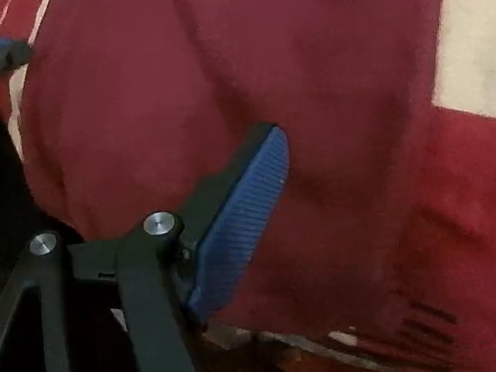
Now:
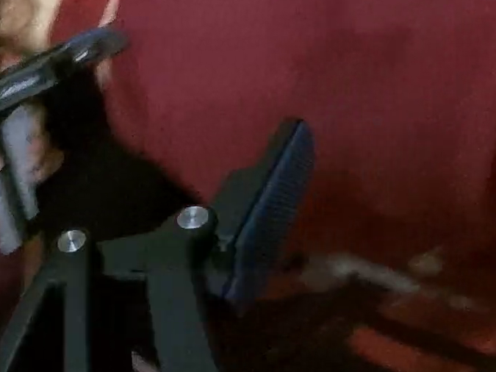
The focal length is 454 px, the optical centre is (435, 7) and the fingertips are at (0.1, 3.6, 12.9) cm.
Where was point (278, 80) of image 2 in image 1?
[178, 159]
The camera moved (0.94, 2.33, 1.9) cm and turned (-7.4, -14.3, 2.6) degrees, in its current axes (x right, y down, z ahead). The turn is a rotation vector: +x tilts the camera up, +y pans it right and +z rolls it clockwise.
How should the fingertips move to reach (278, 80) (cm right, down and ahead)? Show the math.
Same point in image 1: (178, 159)
Lens distortion: too large to triangulate
Depth: about 17.4 cm
Right of the camera: about -6.4 cm
Down from the camera: about 3.0 cm
From the fingertips = (right, down, depth) - fingertips = (-6.4, 3.0, 17.4) - (0.1, 3.6, 12.9) = (-6.5, -0.6, 4.5) cm
Between the fingers? no
